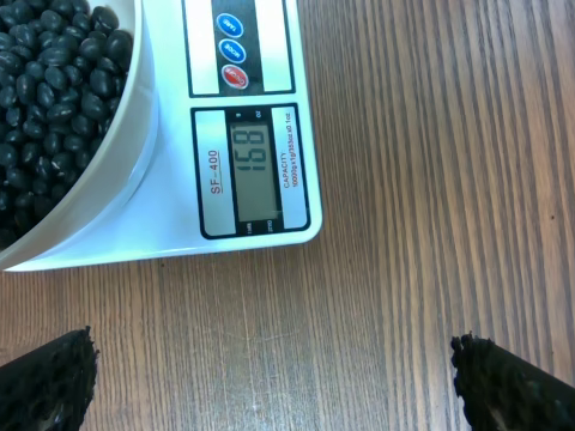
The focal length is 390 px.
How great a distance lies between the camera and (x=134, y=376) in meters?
0.21

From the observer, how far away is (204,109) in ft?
0.66

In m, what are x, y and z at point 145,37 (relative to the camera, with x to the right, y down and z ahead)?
(-0.046, -0.058, 0.126)

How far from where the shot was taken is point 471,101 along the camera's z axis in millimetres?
230

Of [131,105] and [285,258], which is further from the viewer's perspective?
[285,258]

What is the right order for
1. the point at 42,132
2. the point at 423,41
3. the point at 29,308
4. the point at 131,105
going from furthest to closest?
the point at 423,41 → the point at 29,308 → the point at 42,132 → the point at 131,105

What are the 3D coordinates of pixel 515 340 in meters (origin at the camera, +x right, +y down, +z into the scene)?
(0.129, 0.071, 0.219)

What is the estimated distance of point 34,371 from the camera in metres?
0.07

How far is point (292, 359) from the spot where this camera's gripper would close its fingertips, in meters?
0.13

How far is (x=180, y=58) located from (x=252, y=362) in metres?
0.17

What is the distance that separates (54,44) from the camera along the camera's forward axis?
0.530 feet

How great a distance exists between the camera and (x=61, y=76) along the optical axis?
0.519 feet

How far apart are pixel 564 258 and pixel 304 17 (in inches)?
8.17

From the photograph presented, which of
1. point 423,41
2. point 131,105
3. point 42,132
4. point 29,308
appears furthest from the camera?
point 423,41

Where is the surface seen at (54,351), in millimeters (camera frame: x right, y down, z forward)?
(-48, 28, 79)

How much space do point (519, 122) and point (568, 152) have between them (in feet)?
0.11

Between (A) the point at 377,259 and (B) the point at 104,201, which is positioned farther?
(A) the point at 377,259

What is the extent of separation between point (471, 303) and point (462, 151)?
0.09 m

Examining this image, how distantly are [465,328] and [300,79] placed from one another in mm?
166

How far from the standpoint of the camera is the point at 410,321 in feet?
0.71

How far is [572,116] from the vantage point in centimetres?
23.2

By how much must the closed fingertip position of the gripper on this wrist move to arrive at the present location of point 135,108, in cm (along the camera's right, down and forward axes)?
(-4.7, -6.8, 2.8)

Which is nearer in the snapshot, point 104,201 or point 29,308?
point 104,201

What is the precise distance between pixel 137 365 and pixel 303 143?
5.89 inches

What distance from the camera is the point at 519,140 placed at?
23.0 centimetres

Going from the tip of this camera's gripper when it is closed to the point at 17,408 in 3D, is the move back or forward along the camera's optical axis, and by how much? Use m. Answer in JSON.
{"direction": "back", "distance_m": 0.026}

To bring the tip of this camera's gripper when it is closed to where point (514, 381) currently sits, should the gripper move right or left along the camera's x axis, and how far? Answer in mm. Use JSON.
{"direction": "right", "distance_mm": 46}
